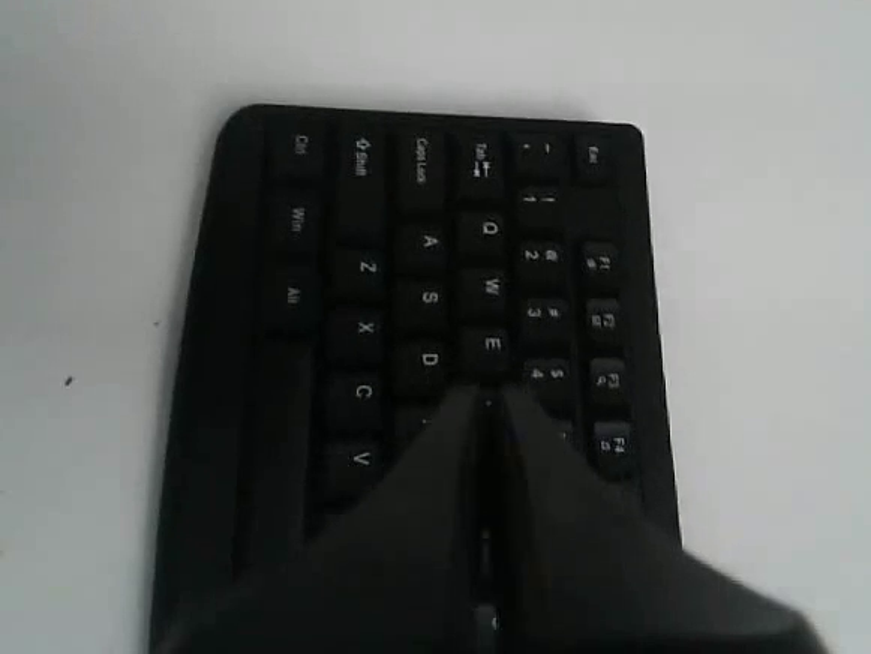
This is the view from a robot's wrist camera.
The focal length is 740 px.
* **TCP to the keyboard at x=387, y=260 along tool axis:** 0.114 m.
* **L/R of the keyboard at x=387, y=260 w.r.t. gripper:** Left.
